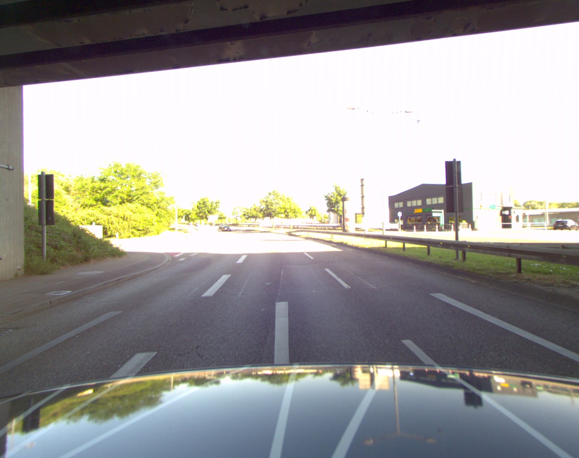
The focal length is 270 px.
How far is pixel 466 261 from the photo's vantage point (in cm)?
983

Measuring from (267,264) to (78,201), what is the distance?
183 ft

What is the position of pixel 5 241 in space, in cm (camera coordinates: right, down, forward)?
(-818, 36, 817)

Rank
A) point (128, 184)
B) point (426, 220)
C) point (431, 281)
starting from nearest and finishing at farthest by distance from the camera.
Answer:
point (431, 281)
point (426, 220)
point (128, 184)

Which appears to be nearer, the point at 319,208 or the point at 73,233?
the point at 73,233

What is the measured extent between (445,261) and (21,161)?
14.5 m

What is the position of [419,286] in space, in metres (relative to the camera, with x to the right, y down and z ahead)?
(3.40, 1.48, 7.02)

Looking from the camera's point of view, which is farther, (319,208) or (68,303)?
(319,208)

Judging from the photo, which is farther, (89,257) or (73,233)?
(73,233)

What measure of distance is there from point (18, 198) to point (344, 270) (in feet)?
34.4

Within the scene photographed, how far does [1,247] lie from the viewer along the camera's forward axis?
26.5 ft

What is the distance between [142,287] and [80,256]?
620 cm

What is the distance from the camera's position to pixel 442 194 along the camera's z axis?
4508cm

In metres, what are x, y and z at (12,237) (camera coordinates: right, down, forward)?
(-8.18, 0.25, 8.38)

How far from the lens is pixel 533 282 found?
609 cm

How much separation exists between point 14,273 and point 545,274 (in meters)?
15.0

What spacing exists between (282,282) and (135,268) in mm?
7018

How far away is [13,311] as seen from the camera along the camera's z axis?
5.72 metres

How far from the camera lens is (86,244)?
1328cm

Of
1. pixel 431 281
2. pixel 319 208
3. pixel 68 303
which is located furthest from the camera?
pixel 319 208

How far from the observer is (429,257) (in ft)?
34.1

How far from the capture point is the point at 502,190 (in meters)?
42.6

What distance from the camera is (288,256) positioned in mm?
14718
